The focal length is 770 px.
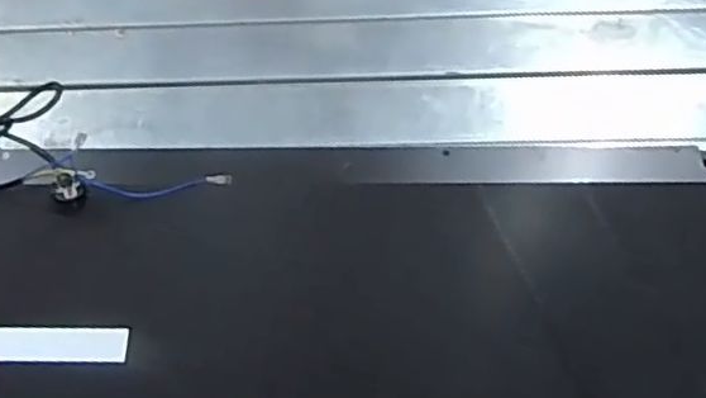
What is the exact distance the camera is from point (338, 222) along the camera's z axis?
82.9cm

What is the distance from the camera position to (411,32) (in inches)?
40.16

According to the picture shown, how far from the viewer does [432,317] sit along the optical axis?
2.582 feet

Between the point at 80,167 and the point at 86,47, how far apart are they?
297mm

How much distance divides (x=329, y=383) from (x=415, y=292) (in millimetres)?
130

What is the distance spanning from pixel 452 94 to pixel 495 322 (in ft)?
1.115

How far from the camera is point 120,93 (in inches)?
38.96

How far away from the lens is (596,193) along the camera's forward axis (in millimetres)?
856

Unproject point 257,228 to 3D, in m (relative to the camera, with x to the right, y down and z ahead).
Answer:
(-0.105, 0.033, 0.825)

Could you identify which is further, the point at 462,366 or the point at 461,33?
the point at 461,33

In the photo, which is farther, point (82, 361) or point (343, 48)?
point (343, 48)

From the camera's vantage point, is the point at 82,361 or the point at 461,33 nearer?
the point at 82,361

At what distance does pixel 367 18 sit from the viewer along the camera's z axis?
3.462 ft

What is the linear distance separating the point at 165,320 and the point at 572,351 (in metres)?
0.411

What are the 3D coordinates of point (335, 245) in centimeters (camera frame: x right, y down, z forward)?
(-2.0, 5.0, 82.2)

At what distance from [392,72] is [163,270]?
40.2 centimetres

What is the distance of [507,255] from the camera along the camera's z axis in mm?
788

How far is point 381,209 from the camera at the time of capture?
828 millimetres

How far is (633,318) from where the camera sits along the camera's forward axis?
0.798 m

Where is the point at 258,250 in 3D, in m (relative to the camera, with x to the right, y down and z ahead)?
(-0.102, 0.056, 0.818)

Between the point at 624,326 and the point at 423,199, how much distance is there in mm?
239
